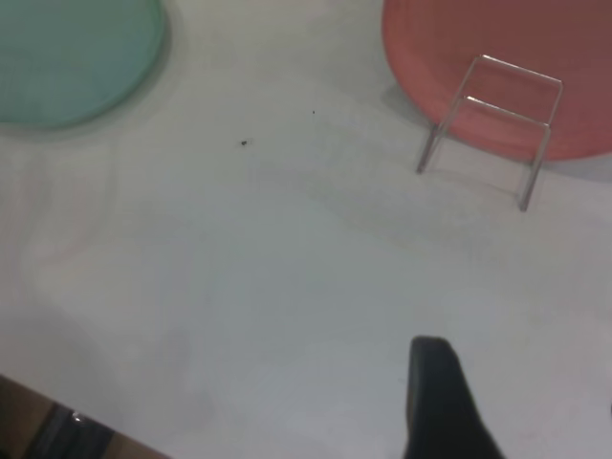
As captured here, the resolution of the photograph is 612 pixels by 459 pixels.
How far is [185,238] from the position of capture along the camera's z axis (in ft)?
1.511

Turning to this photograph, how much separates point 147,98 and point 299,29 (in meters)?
0.151

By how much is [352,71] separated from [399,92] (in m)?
0.046

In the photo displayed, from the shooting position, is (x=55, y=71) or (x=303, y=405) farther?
(x=55, y=71)

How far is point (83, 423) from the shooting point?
412 mm

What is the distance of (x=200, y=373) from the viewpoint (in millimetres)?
419

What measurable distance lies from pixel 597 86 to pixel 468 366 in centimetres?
21.4

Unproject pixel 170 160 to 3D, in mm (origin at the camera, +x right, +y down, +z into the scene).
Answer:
(-109, -62, 489)

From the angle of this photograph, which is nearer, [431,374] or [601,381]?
[431,374]

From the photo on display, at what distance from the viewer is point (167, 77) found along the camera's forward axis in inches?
20.50

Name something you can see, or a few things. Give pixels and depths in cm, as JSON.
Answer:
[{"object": "plate", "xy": [67, 56], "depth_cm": 52.5}]

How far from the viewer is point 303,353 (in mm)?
420

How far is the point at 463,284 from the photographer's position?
1.418 ft

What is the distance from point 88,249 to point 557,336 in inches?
14.06

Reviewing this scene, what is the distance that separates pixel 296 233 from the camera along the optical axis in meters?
0.456

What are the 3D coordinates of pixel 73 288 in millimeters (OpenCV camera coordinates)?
(-175, 41, 450)

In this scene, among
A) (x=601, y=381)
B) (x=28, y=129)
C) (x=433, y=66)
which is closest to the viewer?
(x=601, y=381)

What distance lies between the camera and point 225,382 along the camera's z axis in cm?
41.6
